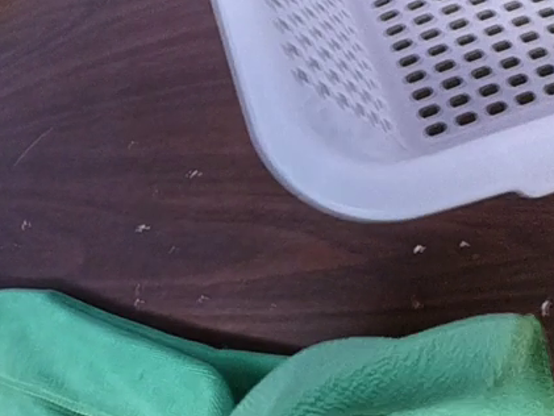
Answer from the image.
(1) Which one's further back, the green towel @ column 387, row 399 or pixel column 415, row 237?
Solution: pixel column 415, row 237
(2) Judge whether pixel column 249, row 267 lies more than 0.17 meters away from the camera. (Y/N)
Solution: Y
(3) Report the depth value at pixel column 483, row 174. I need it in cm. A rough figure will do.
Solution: roughly 10 centimeters
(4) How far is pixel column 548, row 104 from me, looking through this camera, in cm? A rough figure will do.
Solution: roughly 18 centimeters
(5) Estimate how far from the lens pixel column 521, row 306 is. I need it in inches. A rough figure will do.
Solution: roughly 7 inches
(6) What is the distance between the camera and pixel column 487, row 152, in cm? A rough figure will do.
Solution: roughly 10 centimeters
